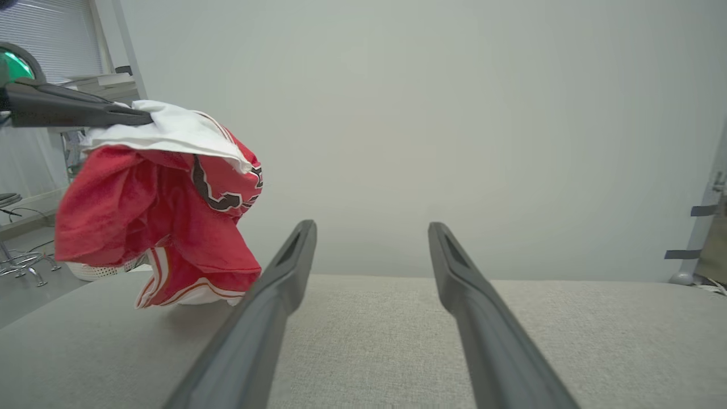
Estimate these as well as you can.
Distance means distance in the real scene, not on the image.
- pixel (481, 68) ↔ pixel (71, 323) distance: 31in.
- measured depth of pixel (543, 109): 19in.
- measured depth of pixel (534, 51): 18in.
- distance from camera to pixel (71, 323): 16in.
- range pixel (657, 182) to pixel (534, 51): 13in.
